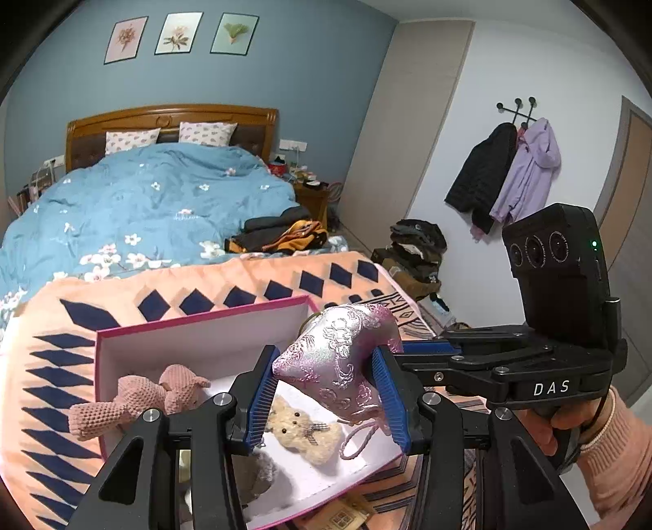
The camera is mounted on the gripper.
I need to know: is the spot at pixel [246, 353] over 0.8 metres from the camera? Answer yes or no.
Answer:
No
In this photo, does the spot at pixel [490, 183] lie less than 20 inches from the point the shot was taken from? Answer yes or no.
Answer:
No
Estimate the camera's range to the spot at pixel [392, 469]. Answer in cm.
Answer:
28.2 centimetres
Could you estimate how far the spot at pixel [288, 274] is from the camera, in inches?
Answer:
21.2 inches
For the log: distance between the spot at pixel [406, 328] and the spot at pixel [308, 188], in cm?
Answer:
164.6 centimetres
